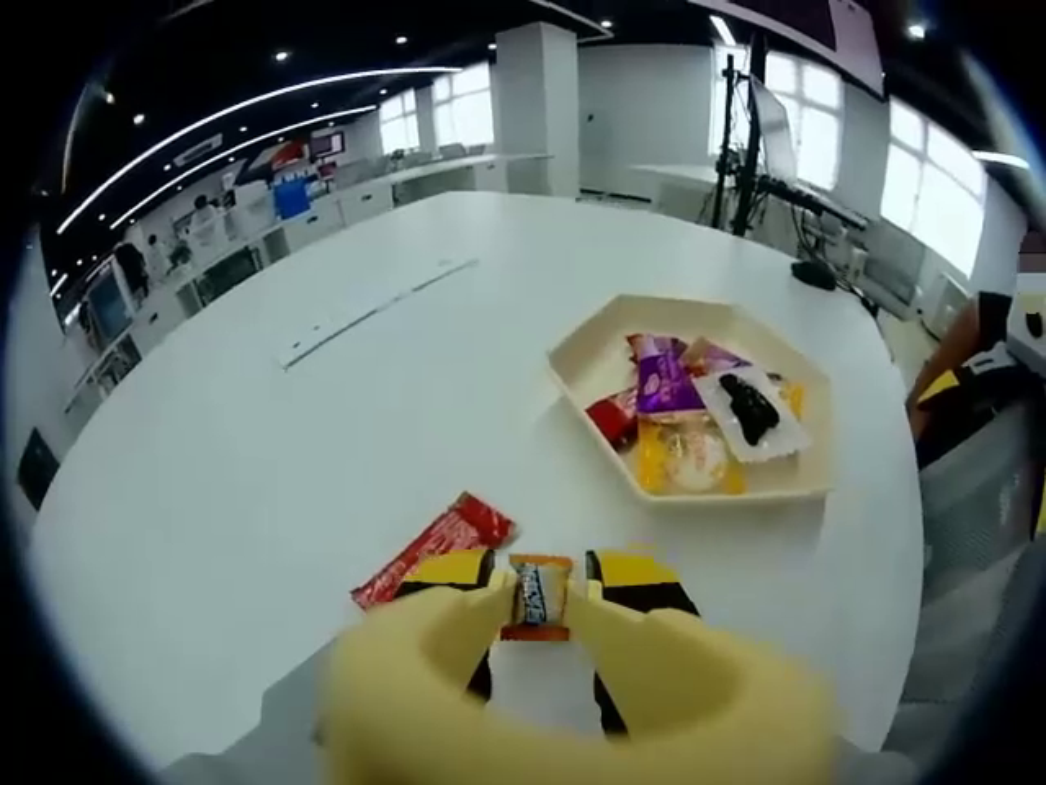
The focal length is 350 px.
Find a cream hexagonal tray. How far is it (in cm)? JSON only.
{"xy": [590, 363], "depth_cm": 24.8}
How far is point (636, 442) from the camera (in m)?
0.20
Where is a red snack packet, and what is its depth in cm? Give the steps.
Location: (612, 412)
Endpoints: (608, 395), (632, 442)
Size in pixels = √((632 − 608)² + (442 − 395)²) = 53 px
Actual size ≈ 3.2 cm
Distance from the camera = focal length × actual size ÷ size in pixels = 350 × 3.2 ÷ 53 = 21.1 cm
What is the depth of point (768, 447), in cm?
16.0
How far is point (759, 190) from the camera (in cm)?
57.7
